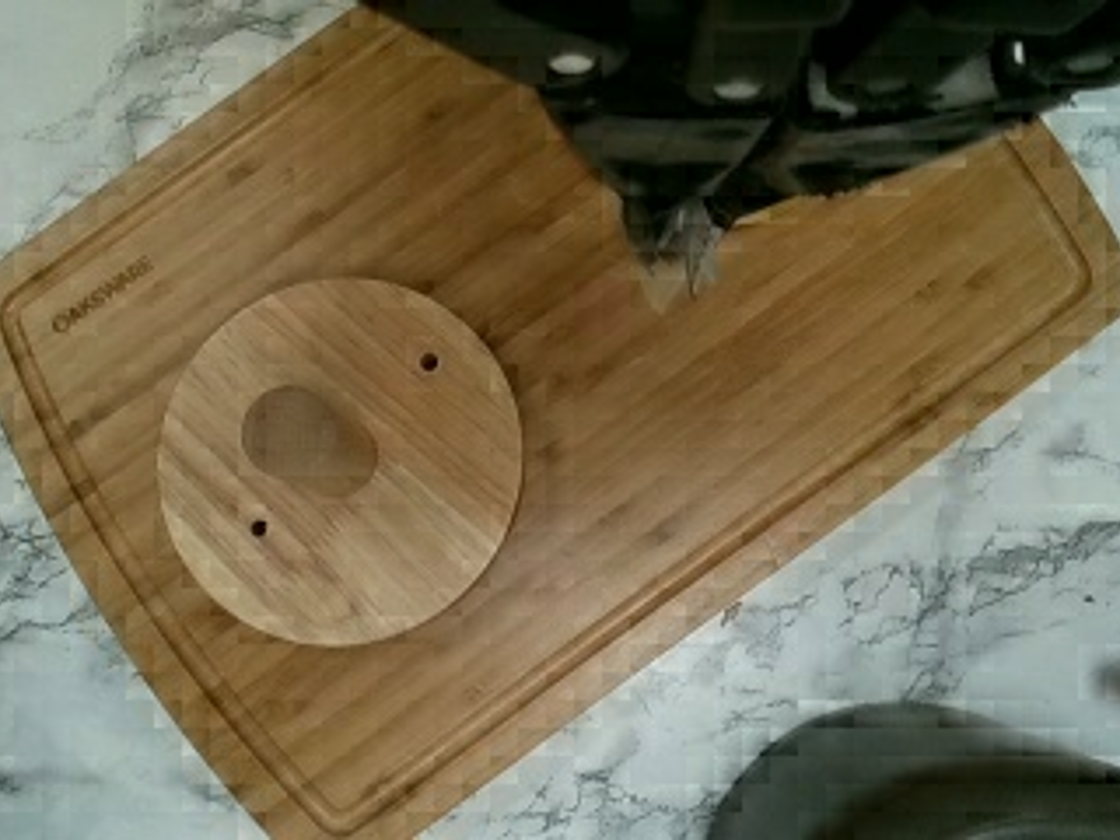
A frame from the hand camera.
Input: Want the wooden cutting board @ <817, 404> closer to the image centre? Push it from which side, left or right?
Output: right
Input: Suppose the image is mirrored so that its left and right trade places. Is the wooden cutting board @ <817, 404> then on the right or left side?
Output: left
